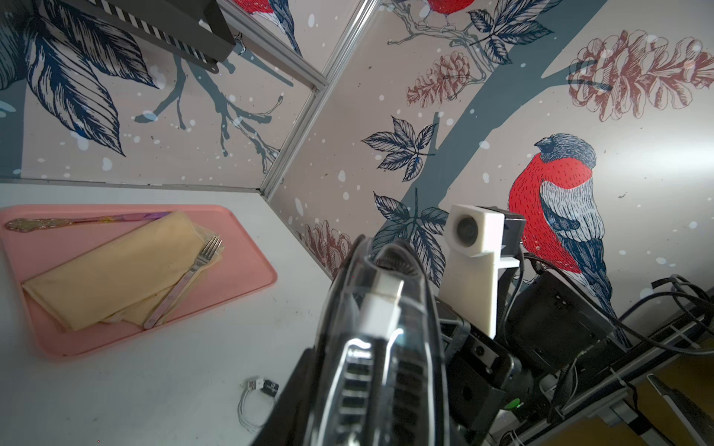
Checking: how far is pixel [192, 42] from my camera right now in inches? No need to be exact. 15 in
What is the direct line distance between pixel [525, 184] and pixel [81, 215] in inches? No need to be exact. 35 in
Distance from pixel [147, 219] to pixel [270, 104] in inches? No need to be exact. 17 in
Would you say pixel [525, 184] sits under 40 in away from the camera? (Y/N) Y
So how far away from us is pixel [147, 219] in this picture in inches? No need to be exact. 20 in
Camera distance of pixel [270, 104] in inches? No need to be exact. 29 in
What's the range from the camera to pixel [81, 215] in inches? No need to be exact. 17 in
